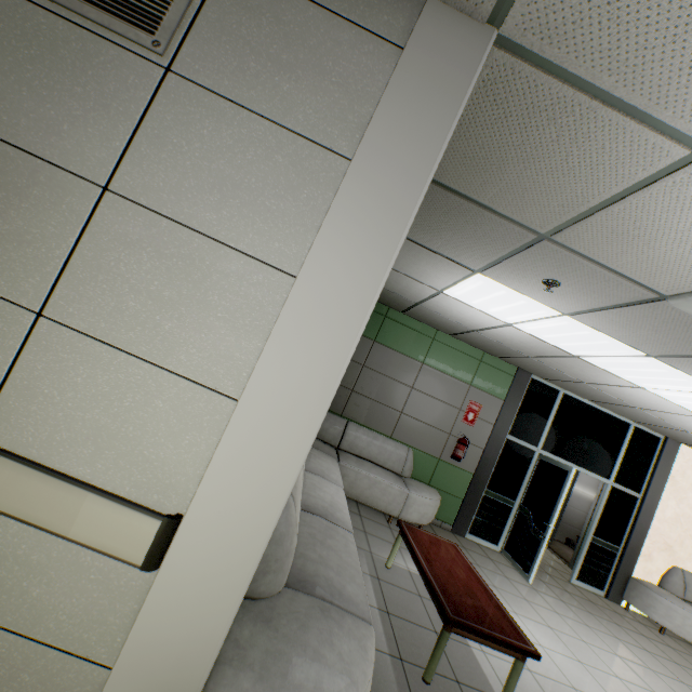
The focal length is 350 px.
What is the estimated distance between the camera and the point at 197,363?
3.99 feet

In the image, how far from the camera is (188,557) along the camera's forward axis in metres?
1.16

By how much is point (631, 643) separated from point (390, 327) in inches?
231

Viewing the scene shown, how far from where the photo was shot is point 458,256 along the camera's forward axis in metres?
3.25

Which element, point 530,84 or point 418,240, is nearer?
point 530,84

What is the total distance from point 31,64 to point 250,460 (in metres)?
1.57

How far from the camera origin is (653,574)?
6641mm

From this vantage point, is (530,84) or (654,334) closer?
(530,84)

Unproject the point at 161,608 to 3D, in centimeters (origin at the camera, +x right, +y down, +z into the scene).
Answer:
(-61, 87, 115)

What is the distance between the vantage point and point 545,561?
7152 mm

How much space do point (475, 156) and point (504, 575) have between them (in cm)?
603

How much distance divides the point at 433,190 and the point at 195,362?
2.05 metres

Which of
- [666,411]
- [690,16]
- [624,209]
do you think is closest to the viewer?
[690,16]

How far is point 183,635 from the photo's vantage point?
115 centimetres

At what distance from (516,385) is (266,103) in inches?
258

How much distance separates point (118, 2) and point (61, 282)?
100cm

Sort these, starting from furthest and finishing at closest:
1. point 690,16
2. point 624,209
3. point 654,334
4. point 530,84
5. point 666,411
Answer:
point 666,411 > point 654,334 > point 624,209 > point 530,84 > point 690,16

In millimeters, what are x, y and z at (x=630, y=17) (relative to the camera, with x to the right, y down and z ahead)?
(922, -1061, 1119)

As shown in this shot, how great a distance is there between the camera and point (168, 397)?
3.95 feet

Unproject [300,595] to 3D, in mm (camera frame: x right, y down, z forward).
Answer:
(-261, 1414, 1963)

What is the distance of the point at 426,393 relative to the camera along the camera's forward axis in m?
6.42

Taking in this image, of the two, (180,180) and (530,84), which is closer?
(180,180)

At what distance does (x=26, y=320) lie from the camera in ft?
3.85
